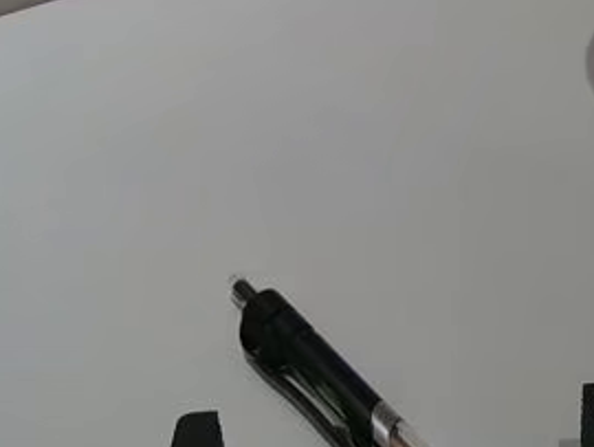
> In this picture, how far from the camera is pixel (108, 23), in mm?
305 mm.
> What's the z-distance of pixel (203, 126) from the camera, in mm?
Roughly 268 mm from the viewpoint.
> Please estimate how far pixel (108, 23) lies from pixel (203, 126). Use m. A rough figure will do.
They're about 0.07 m apart.
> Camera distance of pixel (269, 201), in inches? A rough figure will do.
The depth is 10 in.
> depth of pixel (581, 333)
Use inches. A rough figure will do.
It's roughly 8 in from the lens.
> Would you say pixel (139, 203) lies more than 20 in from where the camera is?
no
